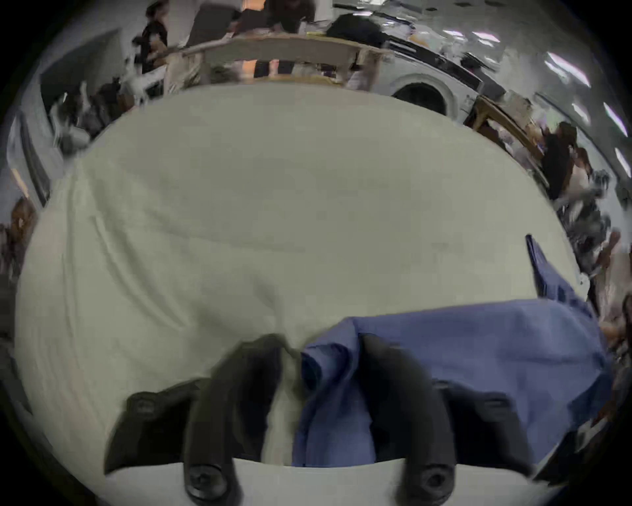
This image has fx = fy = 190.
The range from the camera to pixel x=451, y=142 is 287 mm.
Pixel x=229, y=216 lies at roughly 155 mm from the camera.
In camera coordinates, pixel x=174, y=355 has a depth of 94 mm.
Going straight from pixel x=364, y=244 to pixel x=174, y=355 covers 165 mm.
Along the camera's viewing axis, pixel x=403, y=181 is 189 mm out.
